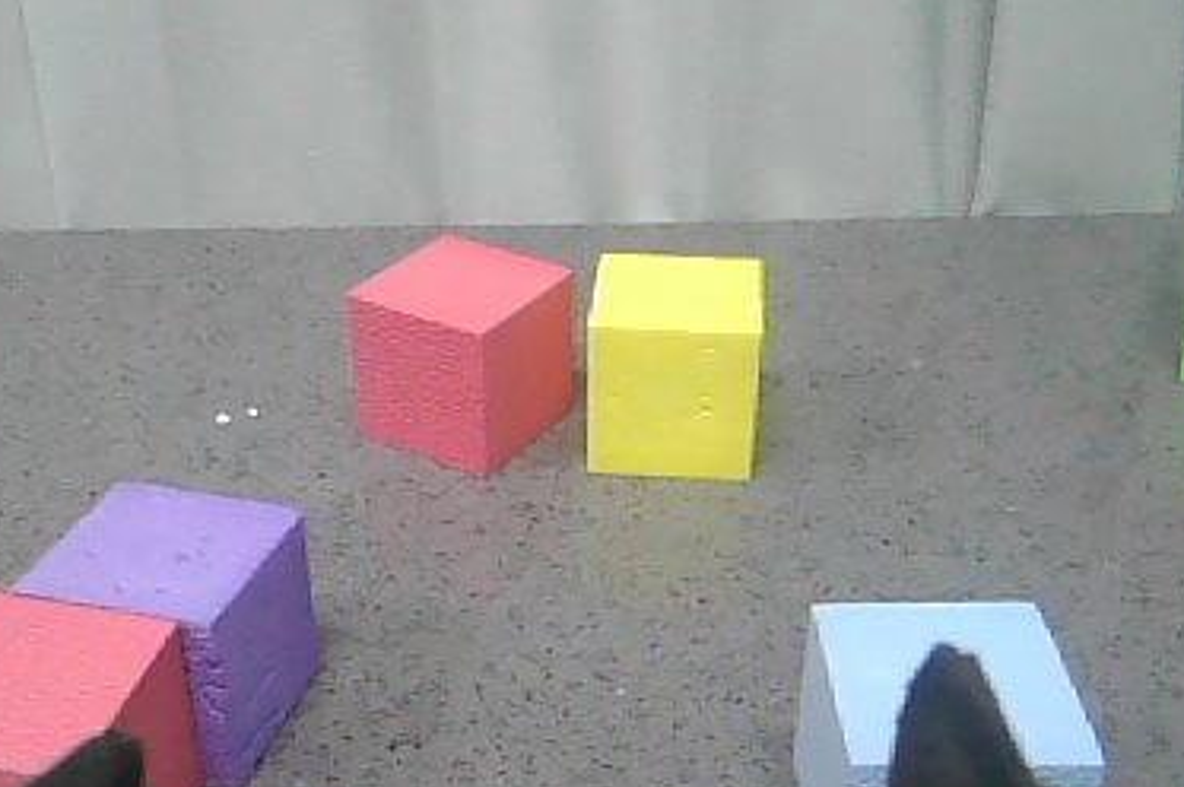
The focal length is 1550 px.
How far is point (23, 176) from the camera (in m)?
0.744
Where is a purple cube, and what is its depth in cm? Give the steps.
Pixel: (204, 560)
Endpoints: (105, 496), (299, 693)
Apparent size = sqrt((299 - 105)^2 + (693 - 496)^2) = 276 px
Actual size: about 8.0 cm
Depth = focal length * actual size / apparent size = 1550 * 8.0 / 276 = 44.9 cm
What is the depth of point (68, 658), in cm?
38.9
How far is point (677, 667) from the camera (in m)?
0.479
